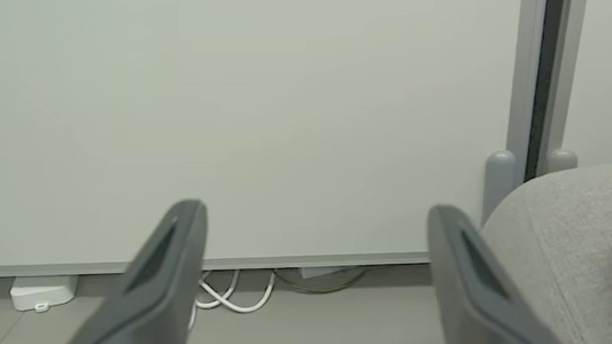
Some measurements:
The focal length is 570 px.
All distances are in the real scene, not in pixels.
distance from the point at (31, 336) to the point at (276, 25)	60.9 cm.
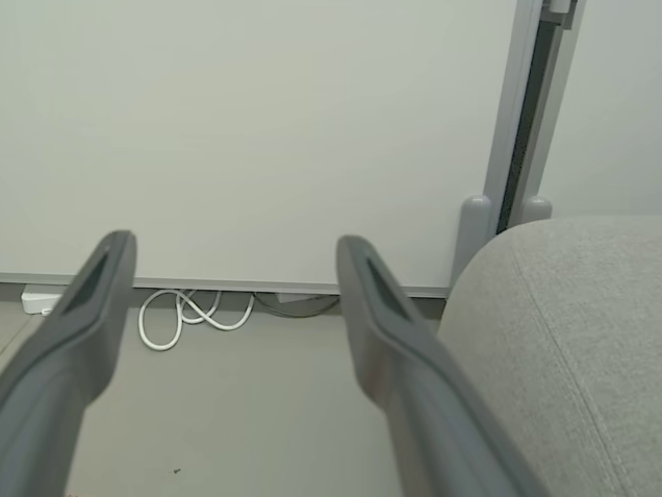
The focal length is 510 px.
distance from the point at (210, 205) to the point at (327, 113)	23.3 cm.
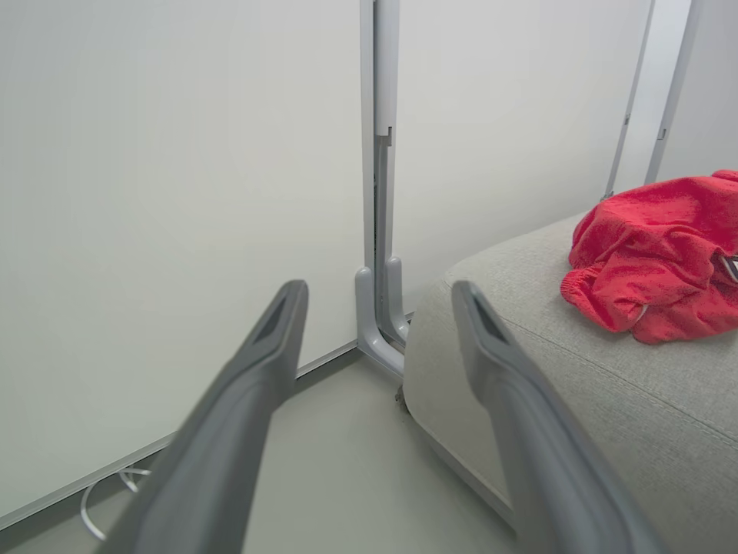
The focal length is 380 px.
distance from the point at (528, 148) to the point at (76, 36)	95.4 cm.
